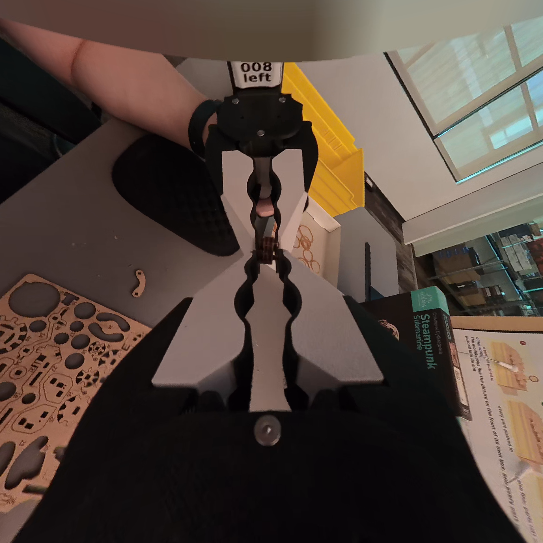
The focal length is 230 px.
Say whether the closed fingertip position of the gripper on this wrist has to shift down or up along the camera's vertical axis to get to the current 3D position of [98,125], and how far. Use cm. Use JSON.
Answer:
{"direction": "up", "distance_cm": 23.2}

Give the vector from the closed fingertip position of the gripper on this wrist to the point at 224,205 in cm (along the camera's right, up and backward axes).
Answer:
(-3.3, 3.6, -1.8)

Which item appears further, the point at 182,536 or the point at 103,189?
the point at 103,189

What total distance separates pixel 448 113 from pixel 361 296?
9.477ft

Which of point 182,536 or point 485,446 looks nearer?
point 182,536

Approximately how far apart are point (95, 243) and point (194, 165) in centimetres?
17.2

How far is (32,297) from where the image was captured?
0.20 metres

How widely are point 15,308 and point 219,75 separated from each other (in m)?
0.51

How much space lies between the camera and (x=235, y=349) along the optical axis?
0.239 ft

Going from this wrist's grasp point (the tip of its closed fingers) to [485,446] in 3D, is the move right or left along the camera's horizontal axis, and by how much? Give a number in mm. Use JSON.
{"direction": "right", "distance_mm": 298}

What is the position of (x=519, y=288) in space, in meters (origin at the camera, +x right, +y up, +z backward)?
(3.518, -0.235, -3.234)

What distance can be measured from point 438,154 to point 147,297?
3.39 m

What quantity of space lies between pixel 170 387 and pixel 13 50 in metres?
0.57

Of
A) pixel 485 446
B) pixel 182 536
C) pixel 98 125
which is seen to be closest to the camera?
pixel 182 536

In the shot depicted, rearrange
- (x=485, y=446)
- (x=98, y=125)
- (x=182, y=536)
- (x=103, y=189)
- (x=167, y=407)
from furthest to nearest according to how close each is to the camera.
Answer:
(x=98, y=125) > (x=485, y=446) > (x=103, y=189) > (x=167, y=407) > (x=182, y=536)

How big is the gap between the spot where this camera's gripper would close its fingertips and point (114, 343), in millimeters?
188

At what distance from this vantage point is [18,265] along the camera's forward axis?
0.20 metres

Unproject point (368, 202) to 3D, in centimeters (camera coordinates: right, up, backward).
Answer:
(119.2, 85.1, -280.3)

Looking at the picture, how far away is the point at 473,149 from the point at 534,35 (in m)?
0.90

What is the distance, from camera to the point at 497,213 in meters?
2.73

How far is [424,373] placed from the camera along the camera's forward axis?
0.217ft

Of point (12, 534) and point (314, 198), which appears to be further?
point (314, 198)

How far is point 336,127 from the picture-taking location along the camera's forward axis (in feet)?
1.76

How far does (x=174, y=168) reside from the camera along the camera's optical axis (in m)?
0.31

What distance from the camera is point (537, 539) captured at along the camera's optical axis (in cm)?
25.9

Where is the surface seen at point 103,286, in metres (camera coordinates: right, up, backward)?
(-0.173, -0.015, -0.235)

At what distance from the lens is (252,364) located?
0.29 metres
